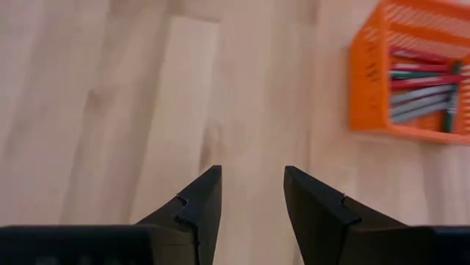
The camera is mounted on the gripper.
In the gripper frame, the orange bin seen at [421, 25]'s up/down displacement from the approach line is 7.2 centimeters up.
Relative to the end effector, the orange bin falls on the right.
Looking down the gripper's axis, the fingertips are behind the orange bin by 13.3 centimeters.
